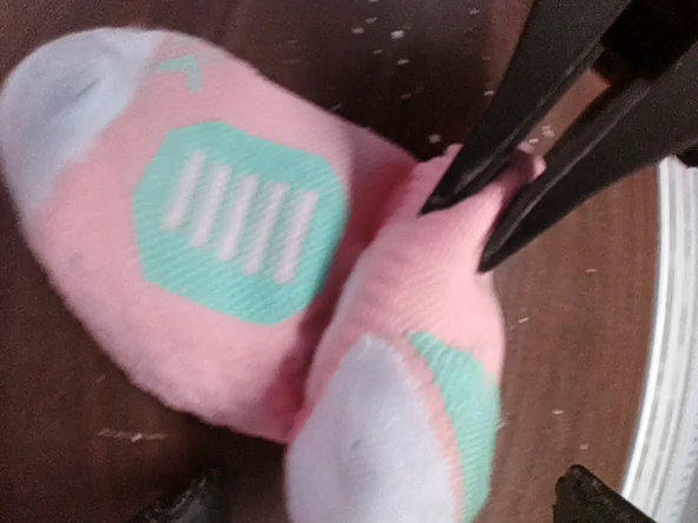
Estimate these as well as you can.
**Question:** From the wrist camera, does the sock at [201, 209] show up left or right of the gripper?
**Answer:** Hmm, left.

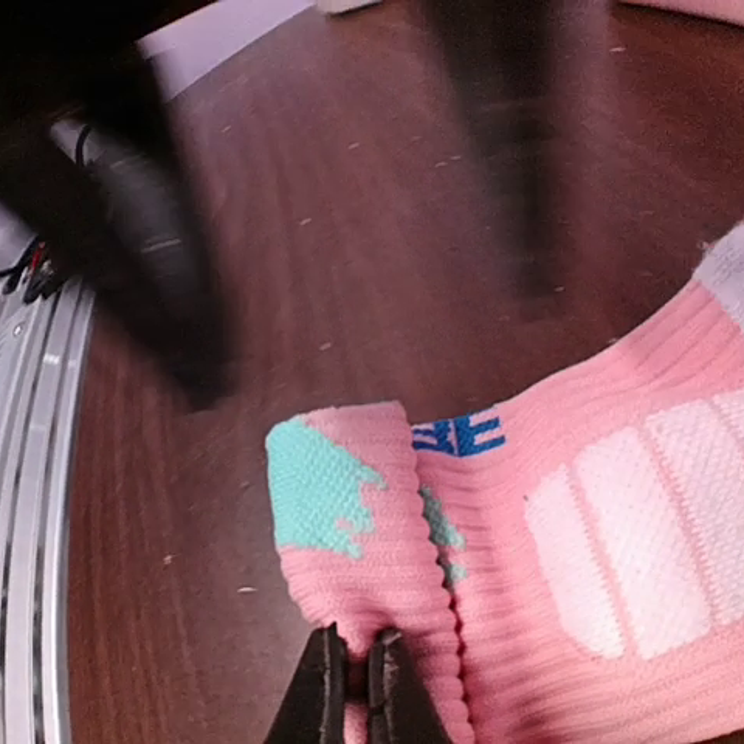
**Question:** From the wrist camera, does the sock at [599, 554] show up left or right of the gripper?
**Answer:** Hmm, right.

